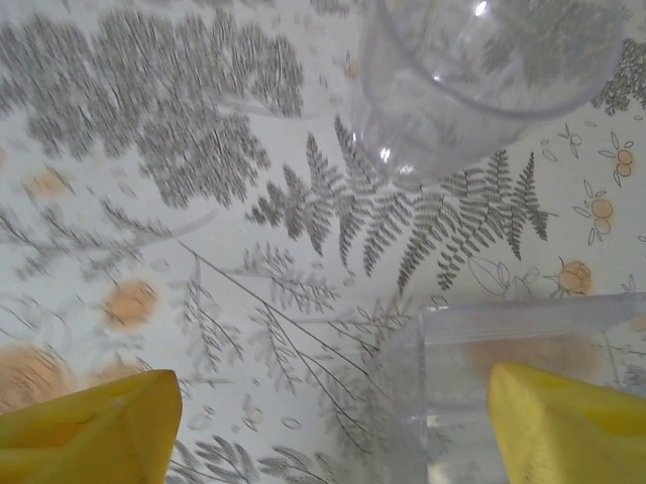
How far back from the lens is the spot at (178, 179)? No need to be exact. -> 0.19 m
Could you estimate how far the spot at (427, 196) is from the camera? No need to be exact. -> 0.20 m
how far is the spot at (178, 179) from the spot at (153, 27) in real life
No need to be exact. -> 0.08 m
Report the depth value at the spot at (264, 415). No need to be exact. -> 0.17 m
